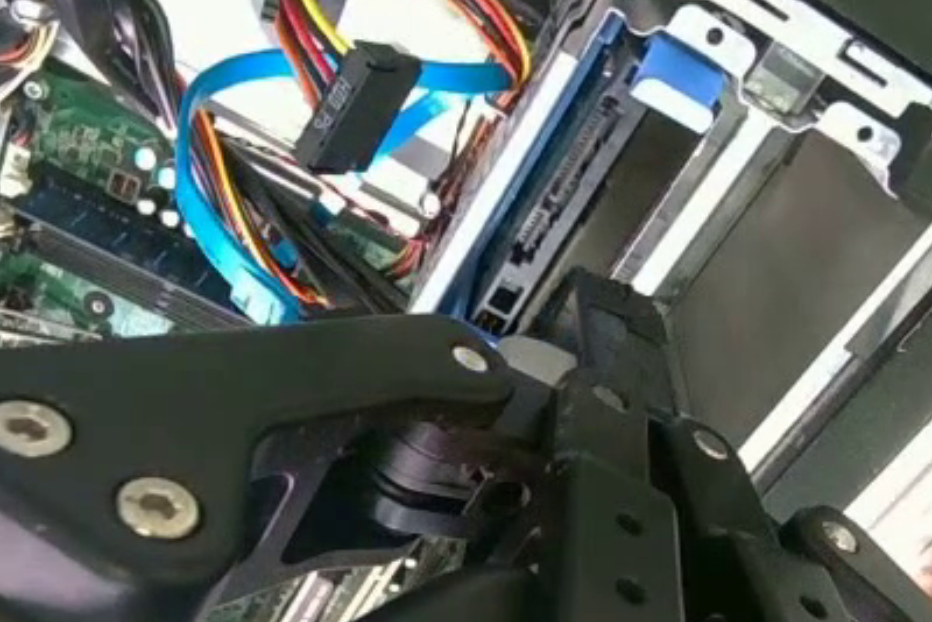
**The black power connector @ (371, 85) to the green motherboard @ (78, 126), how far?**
9 inches

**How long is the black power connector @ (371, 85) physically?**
1 inch

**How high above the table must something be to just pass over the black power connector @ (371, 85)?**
7 inches

